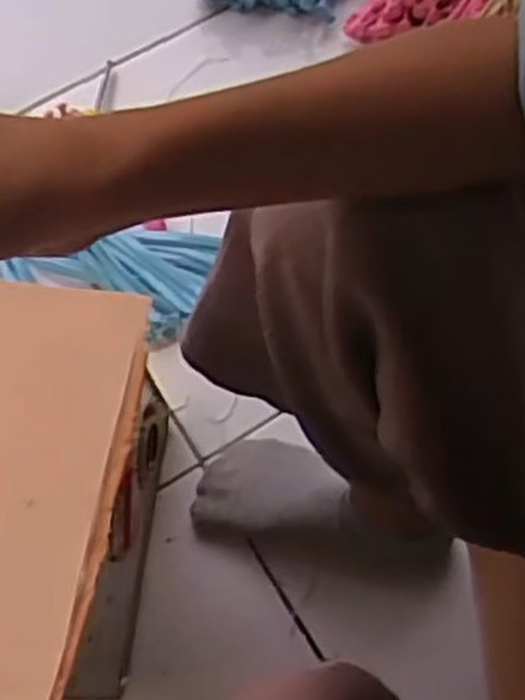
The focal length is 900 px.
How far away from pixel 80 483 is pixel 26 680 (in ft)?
0.339

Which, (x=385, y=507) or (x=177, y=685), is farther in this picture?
(x=177, y=685)

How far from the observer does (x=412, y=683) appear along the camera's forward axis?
0.689m

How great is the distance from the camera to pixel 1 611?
483mm

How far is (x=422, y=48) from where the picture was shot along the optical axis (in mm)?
344

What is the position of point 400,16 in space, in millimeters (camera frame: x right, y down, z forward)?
(128, -307, 831)

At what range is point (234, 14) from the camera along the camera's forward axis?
2.949 feet

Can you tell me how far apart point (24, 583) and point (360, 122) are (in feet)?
1.013

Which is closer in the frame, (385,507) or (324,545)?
(385,507)

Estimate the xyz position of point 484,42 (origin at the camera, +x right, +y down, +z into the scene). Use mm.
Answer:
(87, -120, 349)

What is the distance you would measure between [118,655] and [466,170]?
18.96 inches

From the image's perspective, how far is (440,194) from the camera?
0.369 m

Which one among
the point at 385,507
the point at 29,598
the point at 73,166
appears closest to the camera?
the point at 73,166

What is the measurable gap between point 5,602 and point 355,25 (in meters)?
0.617

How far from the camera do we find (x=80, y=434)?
509mm

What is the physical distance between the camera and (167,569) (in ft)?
2.362

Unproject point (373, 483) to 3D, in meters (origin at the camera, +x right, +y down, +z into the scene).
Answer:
(0.070, 0.084, 0.565)

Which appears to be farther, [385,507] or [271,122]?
[385,507]

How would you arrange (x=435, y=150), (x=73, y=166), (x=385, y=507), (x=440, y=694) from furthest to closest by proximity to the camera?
(x=440, y=694), (x=385, y=507), (x=435, y=150), (x=73, y=166)

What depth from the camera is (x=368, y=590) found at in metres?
0.705

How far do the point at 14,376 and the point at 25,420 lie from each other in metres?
0.025

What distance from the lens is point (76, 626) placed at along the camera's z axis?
47.3 cm

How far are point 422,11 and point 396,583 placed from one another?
19.94 inches
